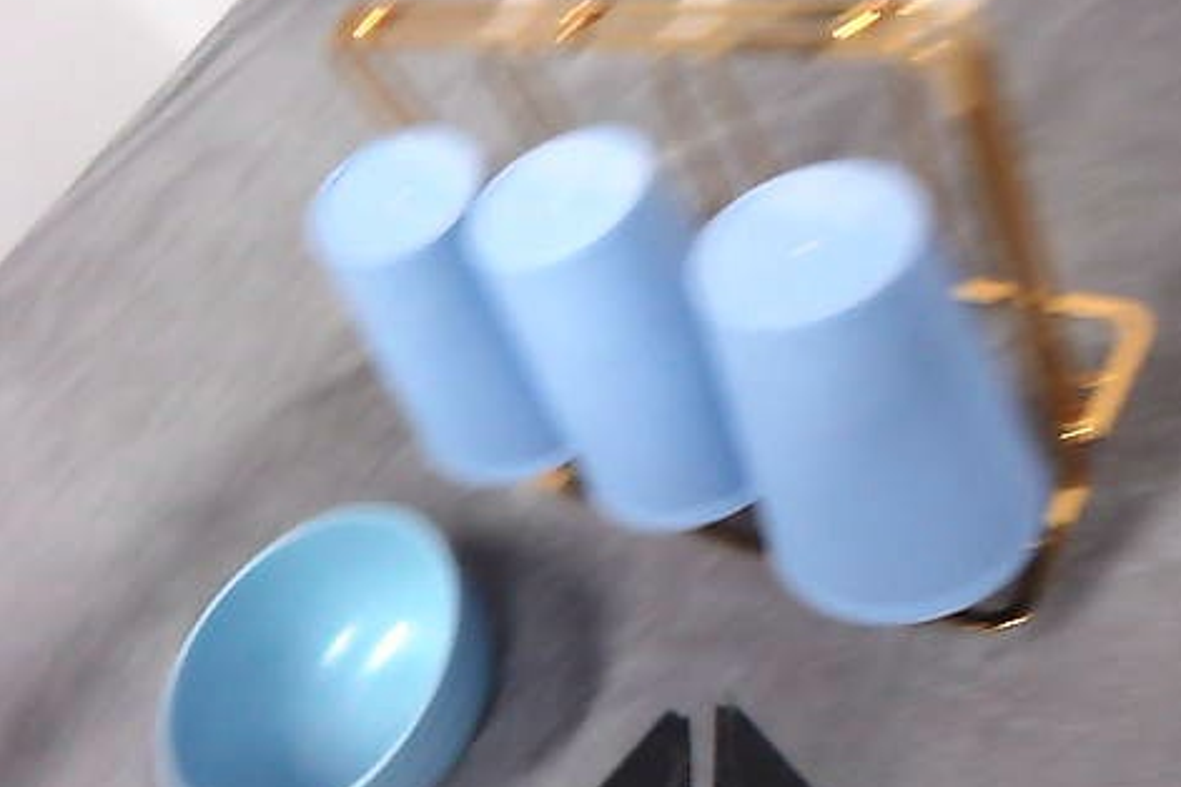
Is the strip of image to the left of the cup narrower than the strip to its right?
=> No
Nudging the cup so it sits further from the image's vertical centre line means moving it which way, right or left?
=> Right
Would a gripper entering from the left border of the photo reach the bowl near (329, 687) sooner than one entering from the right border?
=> Yes
